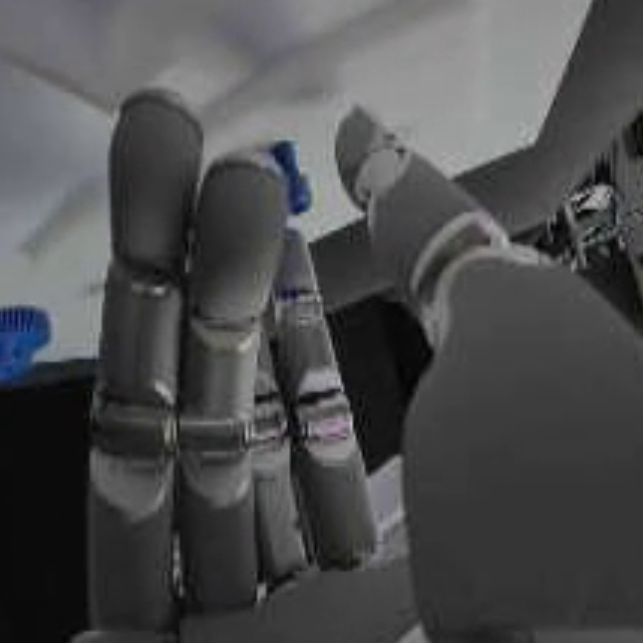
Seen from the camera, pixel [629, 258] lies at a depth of 100 centimetres.
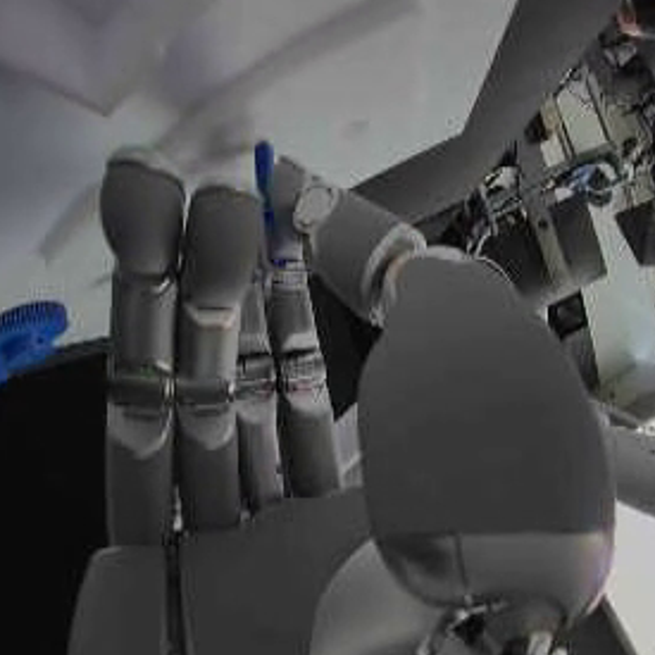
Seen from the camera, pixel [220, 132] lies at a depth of 11 centimetres.
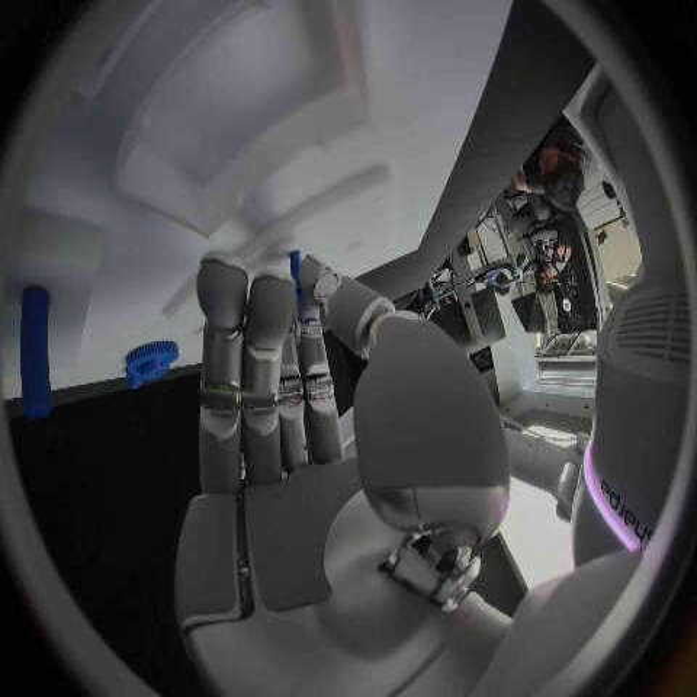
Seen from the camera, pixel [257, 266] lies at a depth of 12 centimetres.
